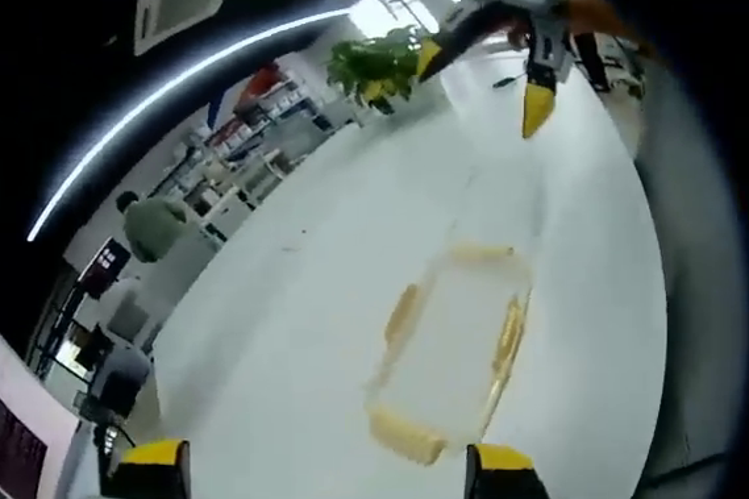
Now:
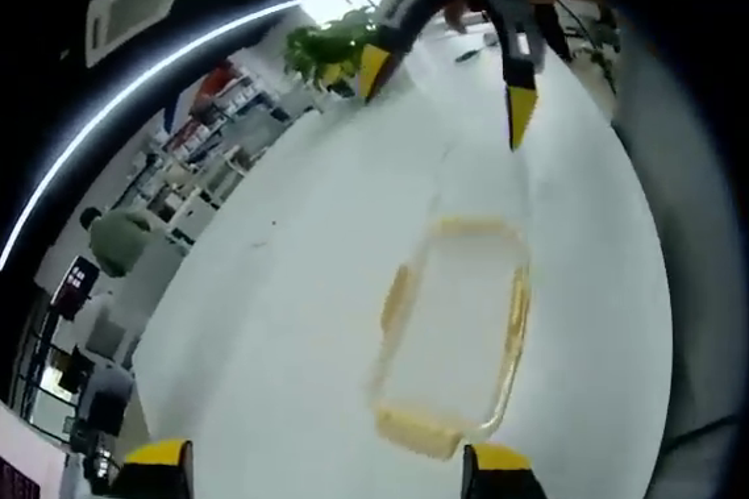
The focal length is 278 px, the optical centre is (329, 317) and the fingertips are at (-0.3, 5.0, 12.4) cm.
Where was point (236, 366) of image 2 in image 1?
[250, 363]
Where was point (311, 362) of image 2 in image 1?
[319, 365]
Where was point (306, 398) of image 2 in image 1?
[310, 397]
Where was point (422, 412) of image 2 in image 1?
[413, 419]
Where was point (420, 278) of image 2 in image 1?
[428, 296]
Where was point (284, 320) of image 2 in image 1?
[301, 324]
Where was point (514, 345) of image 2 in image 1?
[501, 367]
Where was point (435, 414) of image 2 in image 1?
[424, 421]
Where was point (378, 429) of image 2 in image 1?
[371, 433]
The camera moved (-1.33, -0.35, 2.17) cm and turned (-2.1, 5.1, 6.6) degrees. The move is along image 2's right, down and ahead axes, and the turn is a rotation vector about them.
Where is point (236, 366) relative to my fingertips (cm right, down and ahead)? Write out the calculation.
Match in image 1: (250, 363)
Lens distortion: small
With the camera's turn undone = (250, 363) rotated by (2.1, -5.1, -6.6) degrees = (229, 364)
Shift in x = 229 - 236 = -7 px, too small to triangulate
Estimated depth ~ 36.2 cm
Right of the camera ~ -12.7 cm
Down from the camera ~ 6.7 cm
Offset = (right, down, depth) - fingertips = (-12.7, 6.7, 36.2) - (-0.3, 5.0, 12.4) = (-12.4, 1.7, 23.8) cm
Between the fingers? no
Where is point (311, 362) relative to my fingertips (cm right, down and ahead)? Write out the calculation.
Match in image 1: (319, 365)
Lens distortion: too large to triangulate
Estimated depth ~ 28.0 cm
Right of the camera = (x - centre x) * depth / focal length = (311 - 329) * 28.0 / 278 = -1.8 cm
Down from the camera = (y - centre y) * depth / focal length = (362 - 317) * 28.0 / 278 = 4.5 cm
Offset = (right, down, depth) - fingertips = (-1.8, 4.5, 28.0) - (-0.3, 5.0, 12.4) = (-1.5, -0.5, 15.6) cm
Between the fingers? no
